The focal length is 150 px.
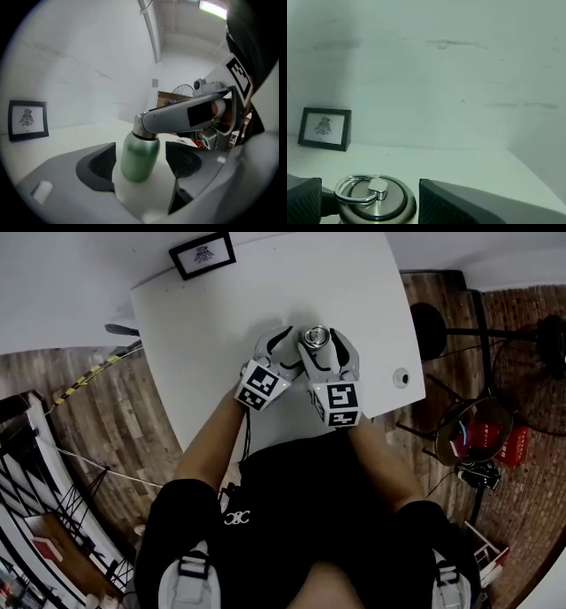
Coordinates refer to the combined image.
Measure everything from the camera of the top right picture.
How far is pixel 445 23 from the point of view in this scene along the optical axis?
36.3cm

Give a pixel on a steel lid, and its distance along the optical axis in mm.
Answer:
[373,211], 91 mm

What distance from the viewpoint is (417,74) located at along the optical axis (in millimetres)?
383

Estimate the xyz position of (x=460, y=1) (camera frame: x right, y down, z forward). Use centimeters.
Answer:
(10.0, -26.8, 35.5)

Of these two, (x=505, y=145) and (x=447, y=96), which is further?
(x=505, y=145)

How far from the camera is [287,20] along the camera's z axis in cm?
27.9

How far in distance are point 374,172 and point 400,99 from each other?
0.19 metres

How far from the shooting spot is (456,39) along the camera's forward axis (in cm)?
37.7

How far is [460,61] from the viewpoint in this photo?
0.39 metres

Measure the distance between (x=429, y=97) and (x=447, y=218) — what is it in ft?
1.13

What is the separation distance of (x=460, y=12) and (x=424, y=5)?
0.09 meters

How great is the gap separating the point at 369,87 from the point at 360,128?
0.378ft

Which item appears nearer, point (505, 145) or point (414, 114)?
point (414, 114)

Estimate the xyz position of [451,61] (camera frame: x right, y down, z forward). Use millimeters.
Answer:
(65, -123, 388)

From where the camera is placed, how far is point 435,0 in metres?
0.34

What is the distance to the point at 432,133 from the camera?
42.9cm

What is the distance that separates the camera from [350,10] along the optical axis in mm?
313

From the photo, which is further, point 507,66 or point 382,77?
point 507,66
